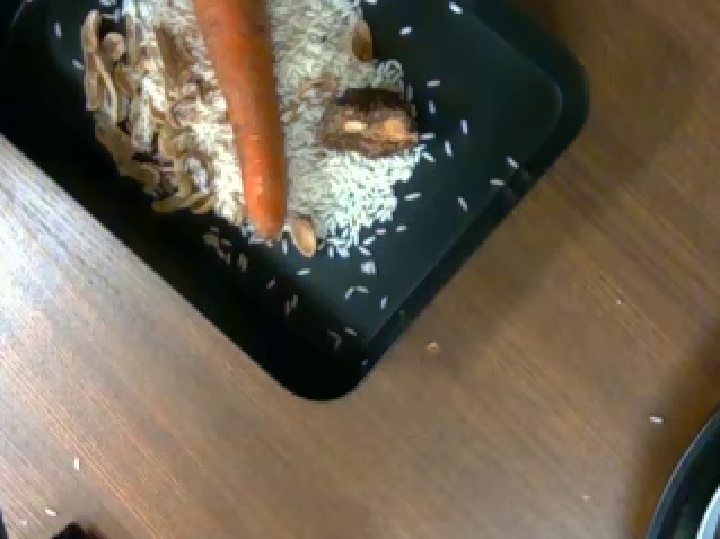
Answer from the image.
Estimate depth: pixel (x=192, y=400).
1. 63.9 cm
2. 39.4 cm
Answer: 2
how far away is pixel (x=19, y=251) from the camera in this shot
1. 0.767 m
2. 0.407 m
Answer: 2
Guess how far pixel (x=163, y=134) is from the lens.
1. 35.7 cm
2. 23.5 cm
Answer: 1
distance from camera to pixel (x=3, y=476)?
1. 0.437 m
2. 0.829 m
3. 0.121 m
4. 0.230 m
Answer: 1
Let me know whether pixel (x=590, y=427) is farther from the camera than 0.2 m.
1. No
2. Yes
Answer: 2
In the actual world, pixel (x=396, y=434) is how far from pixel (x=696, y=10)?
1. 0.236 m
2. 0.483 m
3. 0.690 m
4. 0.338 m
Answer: 1
